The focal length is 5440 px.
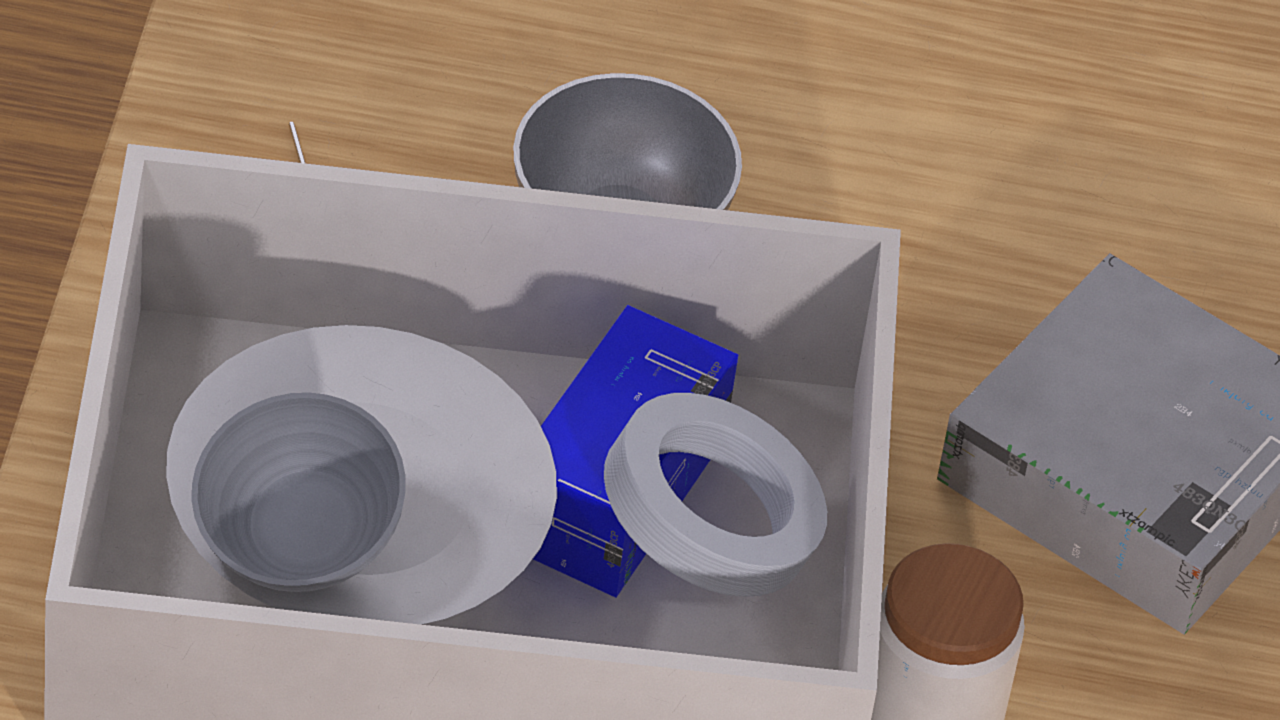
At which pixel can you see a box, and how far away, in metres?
[1130,442], 2.808 metres

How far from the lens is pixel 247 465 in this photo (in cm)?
269.3

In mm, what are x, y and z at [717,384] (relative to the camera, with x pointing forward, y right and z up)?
(2787, 40, -13)

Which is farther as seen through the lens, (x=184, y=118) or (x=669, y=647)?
(x=184, y=118)

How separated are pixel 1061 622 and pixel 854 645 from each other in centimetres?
18.1

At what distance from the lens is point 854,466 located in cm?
281.0

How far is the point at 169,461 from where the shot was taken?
2709mm

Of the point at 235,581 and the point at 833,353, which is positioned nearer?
the point at 235,581

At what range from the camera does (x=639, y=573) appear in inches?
109.82

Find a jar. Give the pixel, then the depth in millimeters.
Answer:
(948, 636), 2662 millimeters

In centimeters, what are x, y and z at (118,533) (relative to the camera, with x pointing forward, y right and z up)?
(277.7, -26.6, -8.9)

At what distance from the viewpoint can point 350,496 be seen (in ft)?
8.839

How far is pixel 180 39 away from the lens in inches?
118.55

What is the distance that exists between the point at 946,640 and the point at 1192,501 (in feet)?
0.637

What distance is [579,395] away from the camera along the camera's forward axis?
109.18 inches

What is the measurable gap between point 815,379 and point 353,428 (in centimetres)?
30.6

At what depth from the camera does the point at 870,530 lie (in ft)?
8.759

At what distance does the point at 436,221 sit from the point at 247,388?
13.9 centimetres
